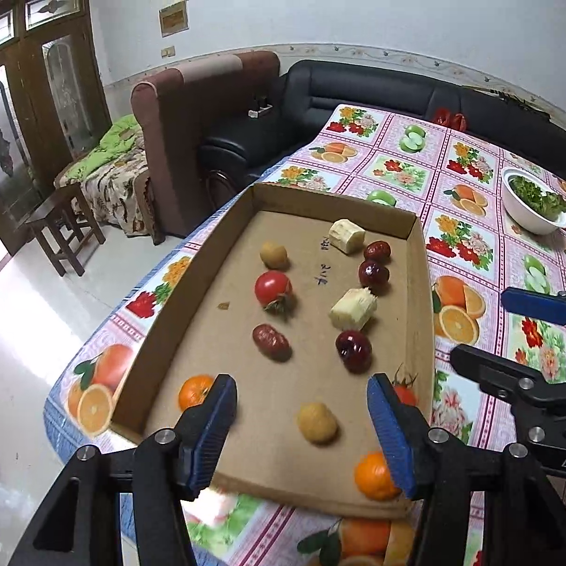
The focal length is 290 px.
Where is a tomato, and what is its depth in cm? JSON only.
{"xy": [272, 289], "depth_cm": 23.6}
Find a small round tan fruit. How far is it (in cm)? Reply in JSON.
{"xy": [316, 421], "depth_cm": 17.7}
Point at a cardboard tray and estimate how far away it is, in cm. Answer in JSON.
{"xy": [267, 459], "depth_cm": 17.9}
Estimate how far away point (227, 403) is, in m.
0.10
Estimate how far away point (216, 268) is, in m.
0.28
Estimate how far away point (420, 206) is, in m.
0.37
